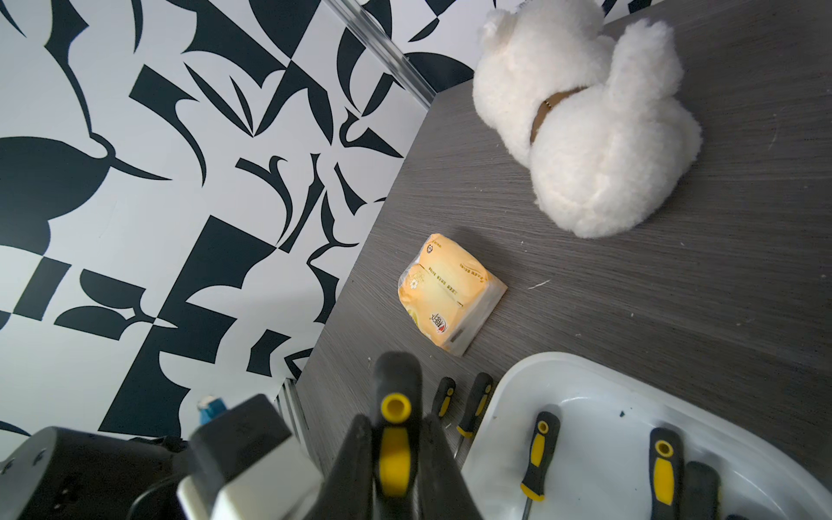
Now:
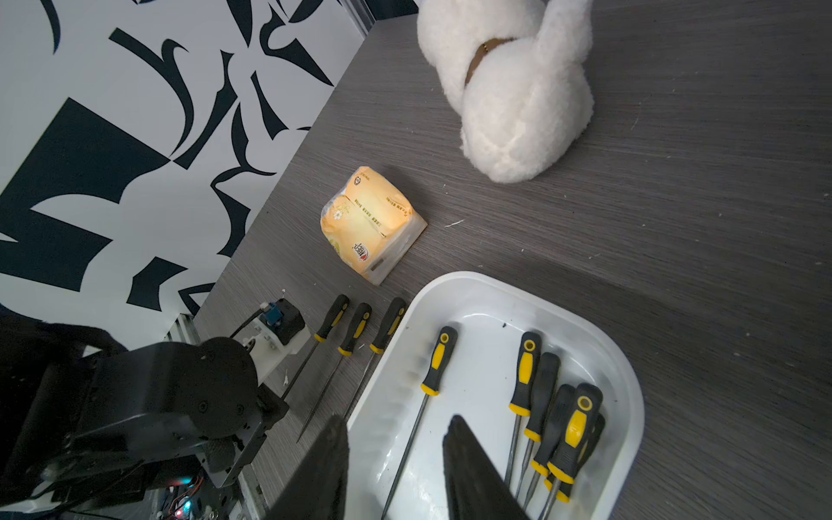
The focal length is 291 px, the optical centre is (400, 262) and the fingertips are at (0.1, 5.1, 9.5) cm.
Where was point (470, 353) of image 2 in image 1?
[579, 448]
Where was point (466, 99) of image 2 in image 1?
[533, 159]
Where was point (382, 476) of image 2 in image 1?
out of view
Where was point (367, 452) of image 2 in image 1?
out of view
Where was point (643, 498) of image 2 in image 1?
out of view
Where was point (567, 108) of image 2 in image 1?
[663, 150]
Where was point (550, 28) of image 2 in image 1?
[622, 73]
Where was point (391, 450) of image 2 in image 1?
out of view
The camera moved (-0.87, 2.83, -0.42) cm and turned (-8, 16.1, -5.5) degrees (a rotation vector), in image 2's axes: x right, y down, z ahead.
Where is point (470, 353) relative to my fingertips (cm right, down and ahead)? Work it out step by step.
In image 1: (579, 448)
Lens distortion: small, but non-square pixels can throw off triangulation
Depth by eye ≈ 27.2 cm
Right of the camera ≈ 6.6 cm
Down from the camera ≈ 7.9 cm
From the fingertips = (right, down, depth) - fingertips = (6.6, 7.9, 27.2) - (0.1, 5.1, 9.5) = (6.5, 2.8, 17.7) cm
If I closed now, would that point be between the fingertips? no
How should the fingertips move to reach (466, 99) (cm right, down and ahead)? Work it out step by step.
In image 1: (533, 159)
Lens distortion: small, but non-square pixels can throw off triangulation
Depth by eye ≈ 26.9 cm
Right of the camera ≈ 6.1 cm
Down from the camera ≈ -14.0 cm
From the fingertips = (right, down, depth) - fingertips = (6.1, -14.0, 26.9) - (0.1, 5.1, 9.5) = (6.0, -19.1, 17.4) cm
If I closed now, would that point be between the fingertips? no
